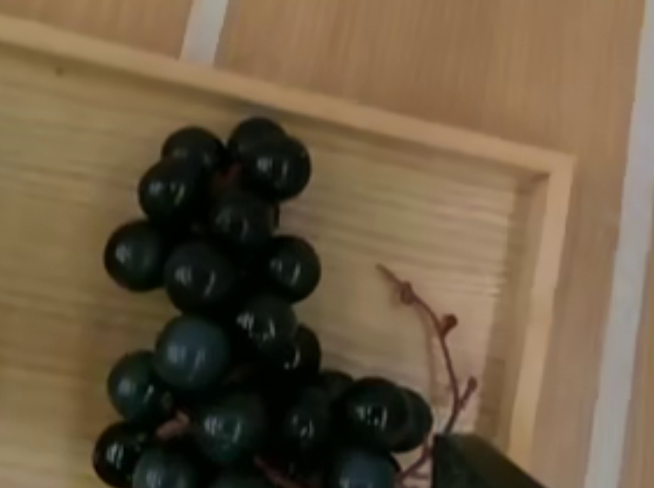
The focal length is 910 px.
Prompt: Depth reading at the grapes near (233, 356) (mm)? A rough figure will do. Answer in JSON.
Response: {"answer_mm": 251}

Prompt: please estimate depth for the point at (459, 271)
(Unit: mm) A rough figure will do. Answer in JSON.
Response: {"answer_mm": 309}

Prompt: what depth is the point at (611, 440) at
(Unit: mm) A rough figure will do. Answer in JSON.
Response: {"answer_mm": 319}

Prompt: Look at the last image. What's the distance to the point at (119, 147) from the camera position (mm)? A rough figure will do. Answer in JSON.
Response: {"answer_mm": 296}

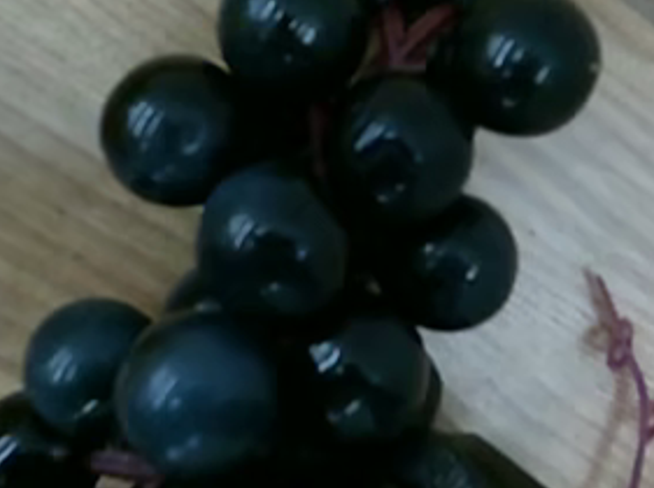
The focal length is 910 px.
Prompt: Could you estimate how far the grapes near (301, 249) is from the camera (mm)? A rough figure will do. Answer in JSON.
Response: {"answer_mm": 113}

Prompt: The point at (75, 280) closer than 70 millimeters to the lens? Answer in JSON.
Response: {"answer": false}

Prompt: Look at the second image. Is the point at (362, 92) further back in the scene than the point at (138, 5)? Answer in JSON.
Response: {"answer": false}

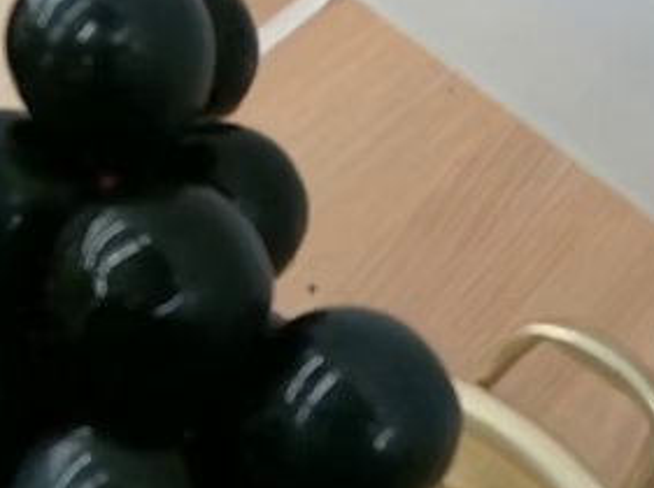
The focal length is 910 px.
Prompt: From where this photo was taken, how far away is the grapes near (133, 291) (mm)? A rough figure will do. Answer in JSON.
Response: {"answer_mm": 84}

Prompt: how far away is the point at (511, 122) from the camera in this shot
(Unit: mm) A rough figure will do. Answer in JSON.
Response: {"answer_mm": 391}

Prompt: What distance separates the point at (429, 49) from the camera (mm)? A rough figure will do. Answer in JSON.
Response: {"answer_mm": 410}

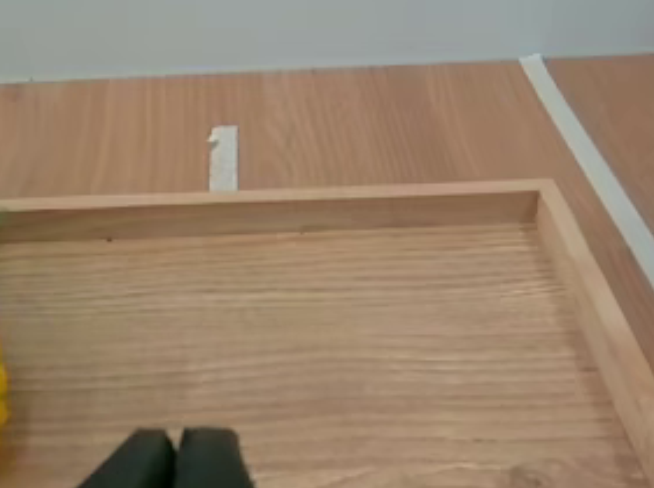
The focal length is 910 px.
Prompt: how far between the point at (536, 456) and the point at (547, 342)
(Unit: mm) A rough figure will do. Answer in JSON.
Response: {"answer_mm": 49}

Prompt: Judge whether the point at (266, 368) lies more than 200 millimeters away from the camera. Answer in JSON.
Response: {"answer": true}

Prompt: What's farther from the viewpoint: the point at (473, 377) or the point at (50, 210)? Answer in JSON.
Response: {"answer": "point at (50, 210)"}

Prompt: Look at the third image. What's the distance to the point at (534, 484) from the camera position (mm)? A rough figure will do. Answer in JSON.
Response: {"answer_mm": 246}

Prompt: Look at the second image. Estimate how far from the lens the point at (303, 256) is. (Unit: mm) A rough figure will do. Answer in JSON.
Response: {"answer_mm": 113}

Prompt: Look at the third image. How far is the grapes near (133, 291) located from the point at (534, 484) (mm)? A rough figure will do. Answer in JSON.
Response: {"answer_mm": 188}

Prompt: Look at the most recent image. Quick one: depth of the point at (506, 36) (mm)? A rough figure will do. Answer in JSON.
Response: {"answer_mm": 486}

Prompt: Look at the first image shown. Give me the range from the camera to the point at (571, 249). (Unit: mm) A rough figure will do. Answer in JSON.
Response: {"answer_mm": 326}

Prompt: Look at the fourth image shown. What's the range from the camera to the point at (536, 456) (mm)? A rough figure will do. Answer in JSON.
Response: {"answer_mm": 268}

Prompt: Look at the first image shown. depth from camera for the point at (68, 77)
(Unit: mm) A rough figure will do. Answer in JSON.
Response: {"answer_mm": 296}

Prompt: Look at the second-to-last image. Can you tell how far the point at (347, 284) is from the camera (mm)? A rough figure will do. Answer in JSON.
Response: {"answer_mm": 358}

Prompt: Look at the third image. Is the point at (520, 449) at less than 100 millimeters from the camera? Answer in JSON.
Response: {"answer": false}

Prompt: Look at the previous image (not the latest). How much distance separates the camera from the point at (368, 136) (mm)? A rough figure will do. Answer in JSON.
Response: {"answer_mm": 391}

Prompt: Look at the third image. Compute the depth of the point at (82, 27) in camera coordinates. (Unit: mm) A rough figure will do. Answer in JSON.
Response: {"answer_mm": 89}

